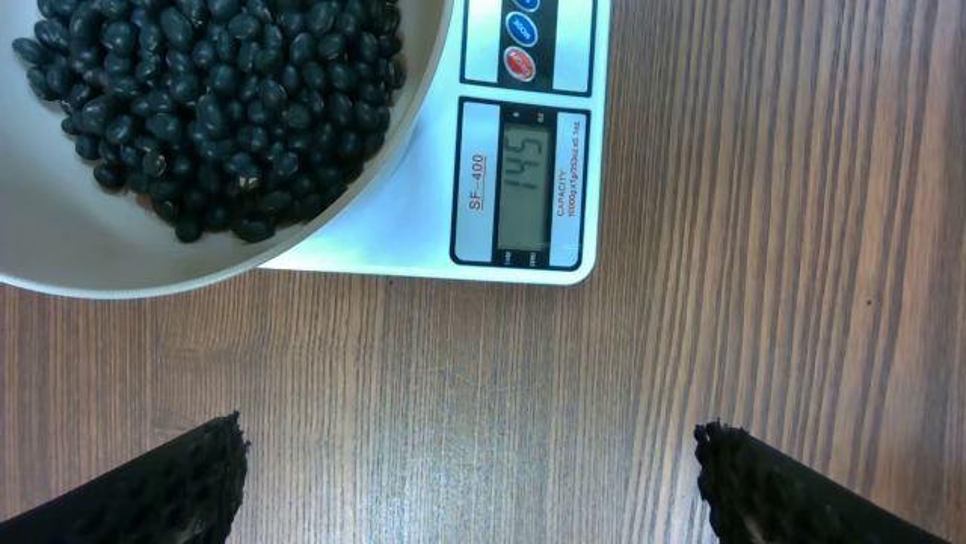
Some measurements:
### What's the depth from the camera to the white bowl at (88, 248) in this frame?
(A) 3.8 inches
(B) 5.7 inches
(B) 5.7 inches

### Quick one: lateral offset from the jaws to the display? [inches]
Right by 0.7 inches

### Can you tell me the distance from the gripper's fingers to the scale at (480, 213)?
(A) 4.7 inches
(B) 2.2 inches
(A) 4.7 inches

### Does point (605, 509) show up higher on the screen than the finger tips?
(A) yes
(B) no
(B) no

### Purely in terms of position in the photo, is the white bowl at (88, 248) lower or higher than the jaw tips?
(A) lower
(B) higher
(B) higher

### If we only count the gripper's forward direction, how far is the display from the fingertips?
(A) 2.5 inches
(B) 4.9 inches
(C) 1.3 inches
(B) 4.9 inches

